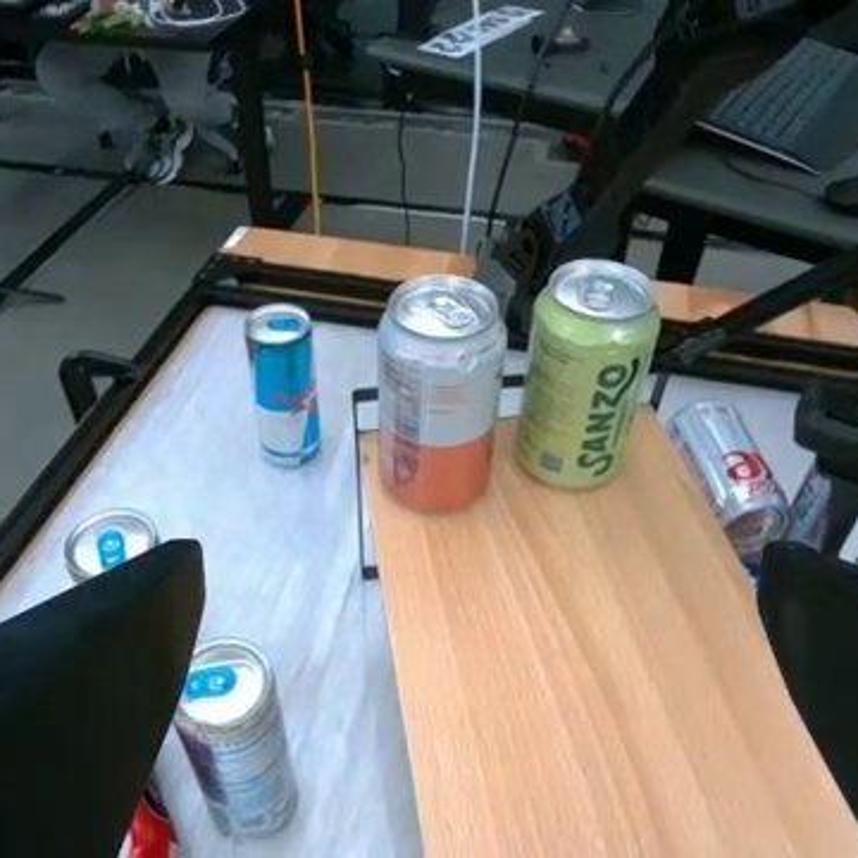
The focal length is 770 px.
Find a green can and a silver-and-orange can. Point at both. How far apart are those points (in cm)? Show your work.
Green can: at (592, 377), depth ≈ 39.4 cm
Silver-and-orange can: at (437, 392), depth ≈ 37.7 cm
Difference in the image plane ≈ 8.0 cm
Depth difference = 39.4 - 37.7 = 1.7 cm
Distance = √(difference in the image plane² + depth difference²) = √(8.0² + 1.7²) = 8.2 cm
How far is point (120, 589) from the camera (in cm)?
8.7
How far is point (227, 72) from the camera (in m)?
2.684
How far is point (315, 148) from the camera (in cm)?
281.2
